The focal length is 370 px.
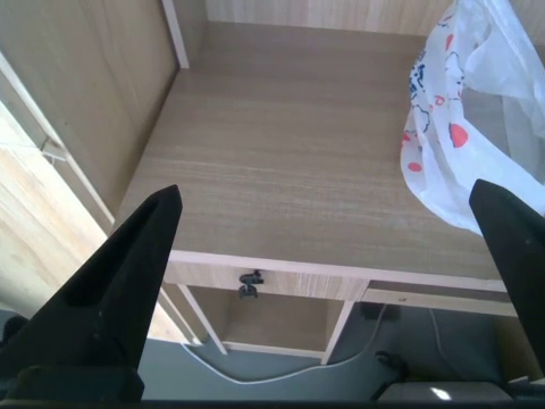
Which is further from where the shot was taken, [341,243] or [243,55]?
[243,55]

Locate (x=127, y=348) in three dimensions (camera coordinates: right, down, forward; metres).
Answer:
(-0.035, 0.035, 0.090)

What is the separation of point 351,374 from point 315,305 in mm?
223

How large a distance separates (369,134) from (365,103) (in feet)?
0.209

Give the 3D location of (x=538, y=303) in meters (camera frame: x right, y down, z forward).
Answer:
(0.067, 0.025, 0.088)

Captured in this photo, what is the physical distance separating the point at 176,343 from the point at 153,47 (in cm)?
79.6

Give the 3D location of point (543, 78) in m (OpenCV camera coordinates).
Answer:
(0.366, -0.170, 0.478)

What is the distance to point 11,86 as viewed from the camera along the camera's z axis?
322 mm

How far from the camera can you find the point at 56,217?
0.472 metres

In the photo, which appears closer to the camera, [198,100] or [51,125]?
[51,125]

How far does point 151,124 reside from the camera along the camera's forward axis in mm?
551

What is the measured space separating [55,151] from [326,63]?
1.405 feet

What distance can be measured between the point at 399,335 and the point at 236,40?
87.3 centimetres

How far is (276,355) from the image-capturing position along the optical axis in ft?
3.291

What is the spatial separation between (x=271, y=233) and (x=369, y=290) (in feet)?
0.550

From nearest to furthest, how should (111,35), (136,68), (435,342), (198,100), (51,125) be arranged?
(51,125) → (111,35) → (136,68) → (198,100) → (435,342)

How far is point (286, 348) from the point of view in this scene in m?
0.895

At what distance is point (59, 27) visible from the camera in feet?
1.157

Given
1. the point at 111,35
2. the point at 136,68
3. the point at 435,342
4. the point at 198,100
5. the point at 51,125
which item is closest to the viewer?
the point at 51,125

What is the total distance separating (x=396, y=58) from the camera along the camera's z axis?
0.619 metres

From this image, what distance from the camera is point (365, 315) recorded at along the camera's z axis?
1060 millimetres

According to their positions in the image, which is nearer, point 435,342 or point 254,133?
point 254,133

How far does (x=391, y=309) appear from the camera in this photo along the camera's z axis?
1073 mm
